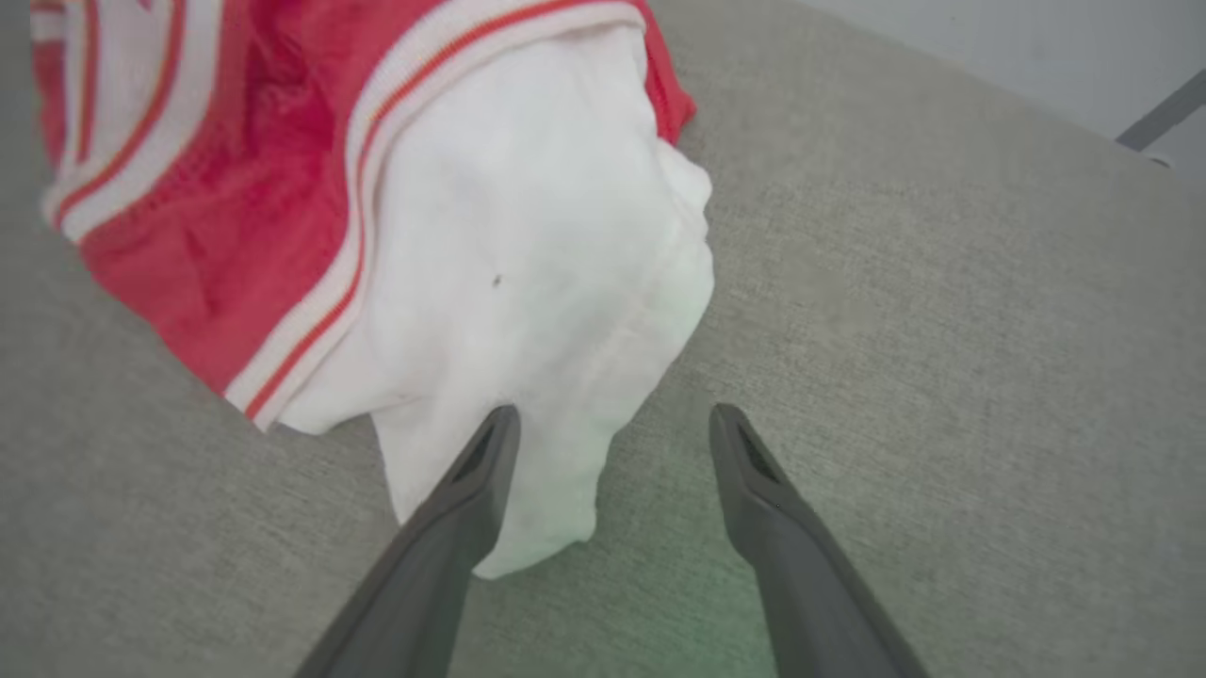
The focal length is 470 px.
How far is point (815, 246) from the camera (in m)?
0.17
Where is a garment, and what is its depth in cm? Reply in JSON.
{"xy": [252, 116], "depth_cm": 13.2}
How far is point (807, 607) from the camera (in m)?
0.06
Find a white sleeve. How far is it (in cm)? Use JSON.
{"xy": [542, 274], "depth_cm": 9.8}
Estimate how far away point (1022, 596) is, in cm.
13.4
